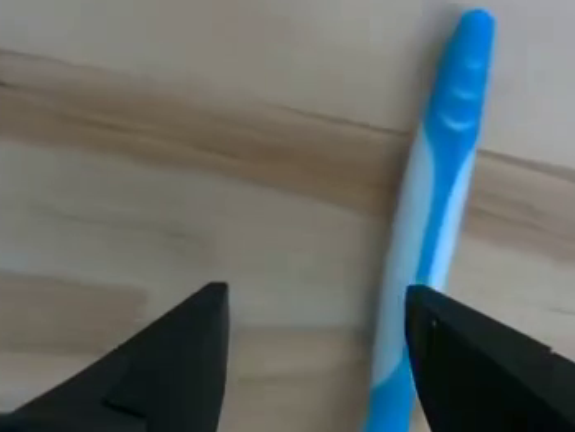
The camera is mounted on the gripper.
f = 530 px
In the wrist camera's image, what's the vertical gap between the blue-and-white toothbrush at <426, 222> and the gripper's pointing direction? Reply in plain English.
Roughly 15 mm up.
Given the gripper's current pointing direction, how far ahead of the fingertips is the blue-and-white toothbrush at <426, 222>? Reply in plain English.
Roughly 9 mm.
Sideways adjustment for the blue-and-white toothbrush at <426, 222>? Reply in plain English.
Approximately 23 mm to the right.
